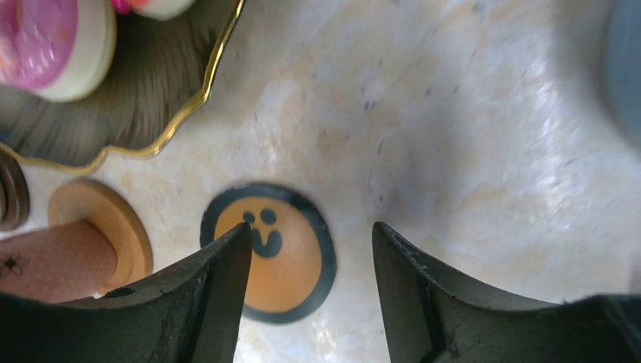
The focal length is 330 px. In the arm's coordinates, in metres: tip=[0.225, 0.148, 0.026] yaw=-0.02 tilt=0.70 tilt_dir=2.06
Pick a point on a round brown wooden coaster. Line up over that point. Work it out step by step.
Round brown wooden coaster: at (83, 200)
Going straight down, the gripper lands at: (323, 218)
Offset right in the image ≈ -0.167 m
Offset up in the image ≈ -0.010 m (measured in the arm's xy plane; from this camera angle, the point appears above the landing spot)
Image right, in the arm's axes = (cos(yaw), sin(yaw)) = (cos(-0.02), sin(-0.02)) = (1.000, -0.020)
Image up, in the arm's axes = (-sin(yaw), cos(yaw)) = (0.020, 1.000)
Move = offset right · image right + offset up · image up = -0.167 · (1.000, -0.020) + (-0.010) · (0.020, 1.000) = (-0.167, -0.007) m
Goal = tip + move = (0.225, 0.148) + (-0.167, -0.007) = (0.058, 0.141) m
Length of the move = √((-0.167)² + (-0.007)²) = 0.167 m
Lined up before moving (within 0.02 m)? 0.167 ≥ 0.02, so no
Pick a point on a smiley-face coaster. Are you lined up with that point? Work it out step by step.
Smiley-face coaster: at (292, 270)
Going straight down, the gripper lands at: (323, 218)
Offset right in the image ≈ -0.017 m
Offset up in the image ≈ -0.033 m
Image right, in the arm's axes = (cos(yaw), sin(yaw)) = (cos(-0.02), sin(-0.02)) = (1.000, -0.020)
Image up, in the arm's axes = (-sin(yaw), cos(yaw)) = (0.020, 1.000)
Move = offset right · image right + offset up · image up = -0.017 · (1.000, -0.020) + (-0.033) · (0.020, 1.000) = (-0.018, -0.033) m
Goal = tip + move = (0.225, 0.148) + (-0.018, -0.033) = (0.207, 0.115) m
Length of the move = √((-0.018)² + (-0.033)²) = 0.038 m
Lined up (within 0.02 m)? 0.038 ≥ 0.02, so no
